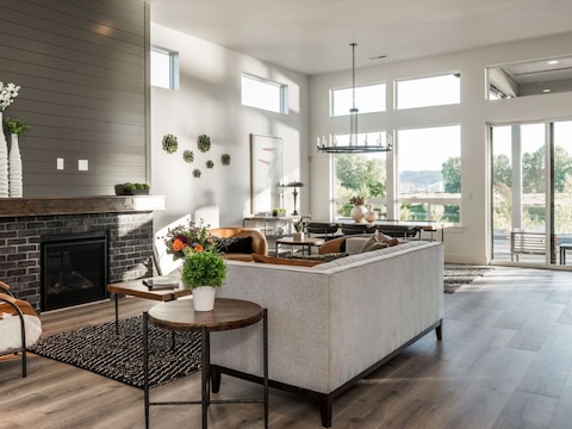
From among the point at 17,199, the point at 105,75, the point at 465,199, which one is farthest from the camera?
the point at 465,199

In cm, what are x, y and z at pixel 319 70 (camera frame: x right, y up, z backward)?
(64, 272, -1005)

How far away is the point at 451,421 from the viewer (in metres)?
2.88

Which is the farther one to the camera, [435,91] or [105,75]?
[435,91]

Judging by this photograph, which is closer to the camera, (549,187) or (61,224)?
(61,224)

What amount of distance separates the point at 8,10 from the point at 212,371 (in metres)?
3.99

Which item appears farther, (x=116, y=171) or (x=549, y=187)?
(x=549, y=187)

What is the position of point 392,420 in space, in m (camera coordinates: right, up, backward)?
(0.56, -1.09, -2.88)

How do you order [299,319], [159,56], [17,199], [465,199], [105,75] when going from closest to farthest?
[299,319] → [17,199] → [105,75] → [159,56] → [465,199]

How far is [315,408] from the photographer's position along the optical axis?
9.90ft

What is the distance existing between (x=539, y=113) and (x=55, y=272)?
7.25 meters

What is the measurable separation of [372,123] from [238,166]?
287 centimetres

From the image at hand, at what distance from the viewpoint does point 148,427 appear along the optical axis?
271 cm

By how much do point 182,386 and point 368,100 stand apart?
25.2 feet

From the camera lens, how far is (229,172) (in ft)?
27.1

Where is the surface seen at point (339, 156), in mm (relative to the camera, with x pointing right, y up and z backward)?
(1025, 1129, -10400)

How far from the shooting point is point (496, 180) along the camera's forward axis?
887 centimetres

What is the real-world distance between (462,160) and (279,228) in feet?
10.6

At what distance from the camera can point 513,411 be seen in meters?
3.02

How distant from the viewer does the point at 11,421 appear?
9.12ft

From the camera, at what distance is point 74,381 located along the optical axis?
3.38m

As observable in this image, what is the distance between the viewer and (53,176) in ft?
17.4

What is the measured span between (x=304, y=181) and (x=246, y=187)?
2040 mm
